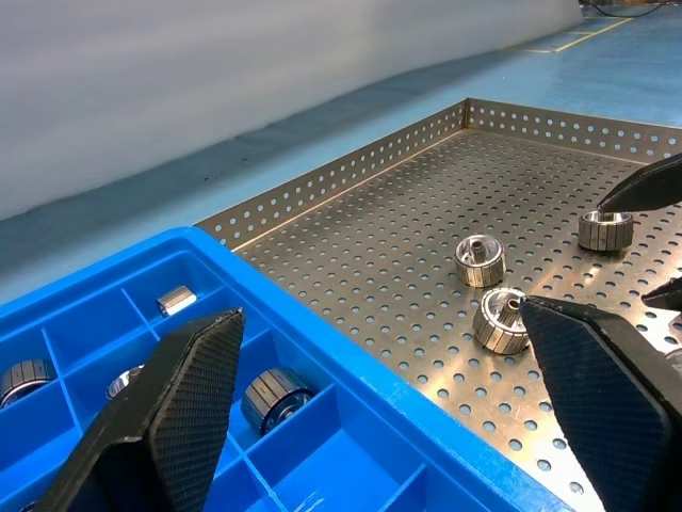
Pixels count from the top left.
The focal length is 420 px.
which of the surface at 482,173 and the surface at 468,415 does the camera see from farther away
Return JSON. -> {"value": "surface at 482,173"}
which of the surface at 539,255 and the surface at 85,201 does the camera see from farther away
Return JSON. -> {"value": "surface at 85,201"}
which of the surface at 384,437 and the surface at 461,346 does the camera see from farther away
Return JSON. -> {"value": "surface at 461,346"}
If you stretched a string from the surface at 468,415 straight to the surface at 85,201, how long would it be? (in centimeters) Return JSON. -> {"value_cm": 51.6}
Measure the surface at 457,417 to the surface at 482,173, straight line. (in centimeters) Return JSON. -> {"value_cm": 30.4}
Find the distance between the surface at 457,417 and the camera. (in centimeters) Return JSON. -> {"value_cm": 22.4}
